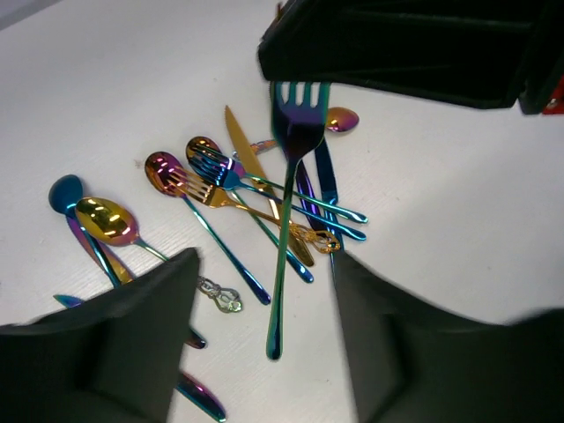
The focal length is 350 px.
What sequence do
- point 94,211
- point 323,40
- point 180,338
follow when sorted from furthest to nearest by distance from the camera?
point 94,211 → point 180,338 → point 323,40

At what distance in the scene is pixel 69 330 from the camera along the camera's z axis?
0.199 feet

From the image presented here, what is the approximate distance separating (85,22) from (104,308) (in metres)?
0.496

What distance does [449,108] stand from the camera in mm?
445

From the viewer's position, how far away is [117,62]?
16.87 inches

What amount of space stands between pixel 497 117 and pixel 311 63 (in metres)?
0.448

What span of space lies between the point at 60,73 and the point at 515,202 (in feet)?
1.912

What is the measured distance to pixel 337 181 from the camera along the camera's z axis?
410 millimetres

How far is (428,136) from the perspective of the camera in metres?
0.433

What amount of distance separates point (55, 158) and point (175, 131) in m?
0.140

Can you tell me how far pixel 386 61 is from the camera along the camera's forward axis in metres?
0.100

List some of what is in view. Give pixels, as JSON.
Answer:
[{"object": "fork", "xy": [300, 134]}]

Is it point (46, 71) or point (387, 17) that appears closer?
point (387, 17)

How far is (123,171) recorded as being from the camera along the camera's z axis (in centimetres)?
39.5

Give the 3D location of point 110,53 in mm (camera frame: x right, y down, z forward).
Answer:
(-213, -207, 431)

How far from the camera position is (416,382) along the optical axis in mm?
61

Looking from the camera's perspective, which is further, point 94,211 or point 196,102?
point 196,102

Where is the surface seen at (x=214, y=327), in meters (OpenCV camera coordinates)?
(-0.067, 0.116, 0.360)
